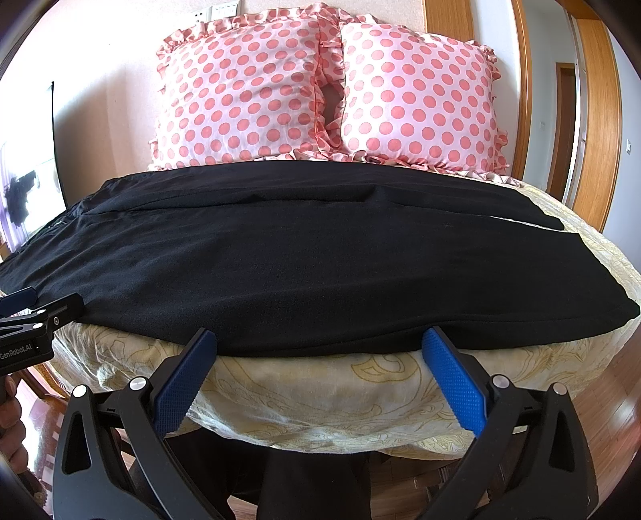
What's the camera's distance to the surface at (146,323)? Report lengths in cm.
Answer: 11.0 centimeters
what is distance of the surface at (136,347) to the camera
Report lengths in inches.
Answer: 4.0 inches
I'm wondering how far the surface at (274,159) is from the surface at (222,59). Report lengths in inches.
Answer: 12.0 inches
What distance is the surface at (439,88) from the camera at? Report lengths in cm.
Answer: 38.4 centimeters
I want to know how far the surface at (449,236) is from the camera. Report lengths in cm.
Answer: 18.2 centimeters
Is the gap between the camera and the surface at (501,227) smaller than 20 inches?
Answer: yes
